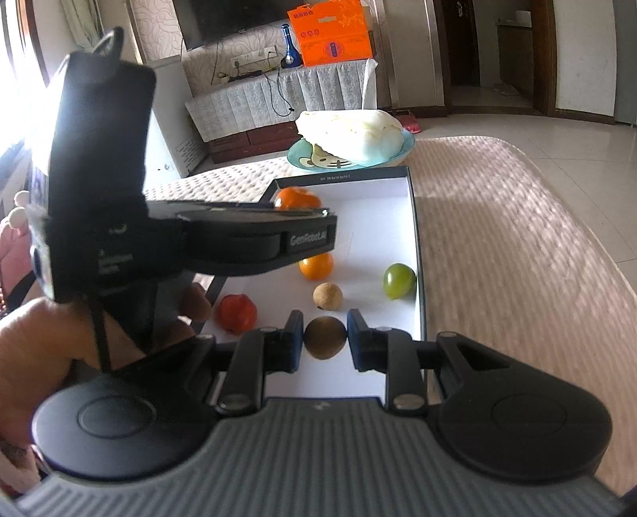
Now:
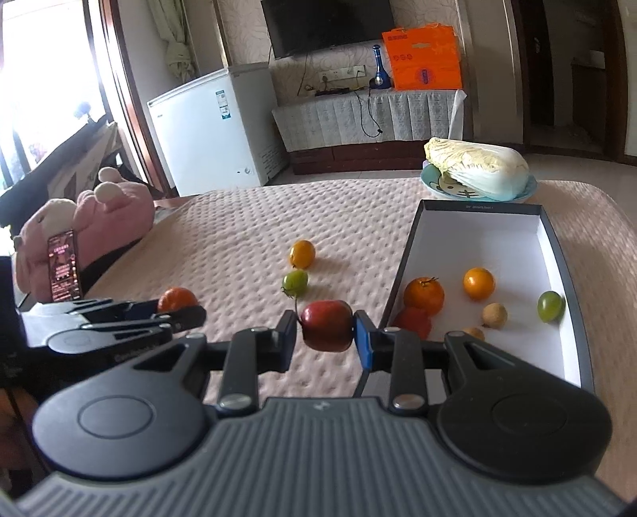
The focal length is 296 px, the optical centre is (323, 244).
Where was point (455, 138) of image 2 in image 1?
[367, 107]
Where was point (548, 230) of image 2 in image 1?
[410, 192]
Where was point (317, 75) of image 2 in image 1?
[229, 61]
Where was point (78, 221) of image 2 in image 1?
[0, 249]
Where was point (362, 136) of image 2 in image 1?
[274, 117]
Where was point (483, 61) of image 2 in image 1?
[397, 28]
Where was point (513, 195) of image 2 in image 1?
[384, 159]
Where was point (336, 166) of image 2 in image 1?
[252, 149]
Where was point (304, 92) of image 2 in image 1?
[217, 80]
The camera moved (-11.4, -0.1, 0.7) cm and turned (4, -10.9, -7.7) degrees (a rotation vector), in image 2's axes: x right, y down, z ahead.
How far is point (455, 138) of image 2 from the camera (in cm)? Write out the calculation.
Match in image 1: (367, 107)
Lens distortion: too large to triangulate
Depth by eye ≈ 152.7 cm
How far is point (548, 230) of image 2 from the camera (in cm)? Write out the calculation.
Match in image 1: (410, 192)
Lens distortion: too large to triangulate
Depth by eye ≈ 27.7 cm
